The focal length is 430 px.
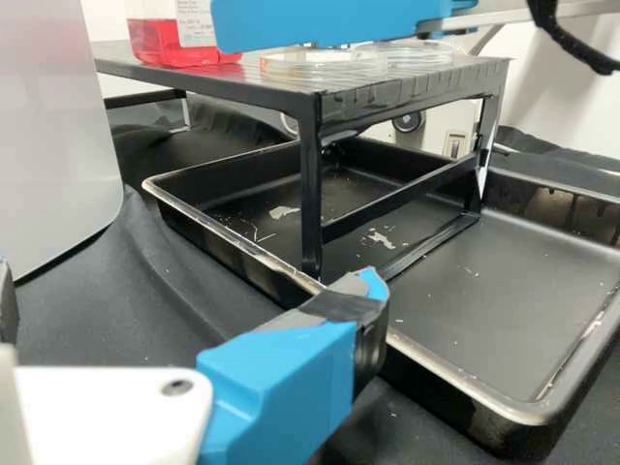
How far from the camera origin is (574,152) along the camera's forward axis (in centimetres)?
62.1

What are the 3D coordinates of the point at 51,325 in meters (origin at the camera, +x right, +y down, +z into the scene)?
(-0.170, 0.061, 0.292)

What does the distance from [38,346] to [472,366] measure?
266mm

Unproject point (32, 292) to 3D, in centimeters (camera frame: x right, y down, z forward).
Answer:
(-20.4, 4.3, 32.6)

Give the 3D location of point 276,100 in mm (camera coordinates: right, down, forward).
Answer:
(-17, -74, 241)

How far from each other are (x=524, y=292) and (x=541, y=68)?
0.469m

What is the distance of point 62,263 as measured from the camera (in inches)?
14.20

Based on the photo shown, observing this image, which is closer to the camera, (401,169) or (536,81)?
(401,169)

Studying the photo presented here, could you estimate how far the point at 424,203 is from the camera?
0.456 metres

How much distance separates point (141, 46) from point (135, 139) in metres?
0.312

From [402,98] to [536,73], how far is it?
0.491 meters

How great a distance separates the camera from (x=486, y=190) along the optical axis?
1.400 ft

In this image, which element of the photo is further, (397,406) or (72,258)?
(72,258)

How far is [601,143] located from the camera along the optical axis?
62.2 cm

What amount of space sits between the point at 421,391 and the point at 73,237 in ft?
1.024

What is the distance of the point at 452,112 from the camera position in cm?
54.5

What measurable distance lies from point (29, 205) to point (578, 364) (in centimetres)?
36.8

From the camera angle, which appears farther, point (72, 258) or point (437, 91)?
point (72, 258)

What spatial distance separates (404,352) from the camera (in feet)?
0.680

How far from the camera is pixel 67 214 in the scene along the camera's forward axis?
366 millimetres

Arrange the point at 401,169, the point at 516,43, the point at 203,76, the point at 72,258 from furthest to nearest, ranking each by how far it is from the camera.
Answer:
the point at 516,43, the point at 401,169, the point at 72,258, the point at 203,76

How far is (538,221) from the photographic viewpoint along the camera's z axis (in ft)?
1.316

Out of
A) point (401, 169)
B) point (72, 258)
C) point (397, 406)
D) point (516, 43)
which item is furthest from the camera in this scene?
point (516, 43)
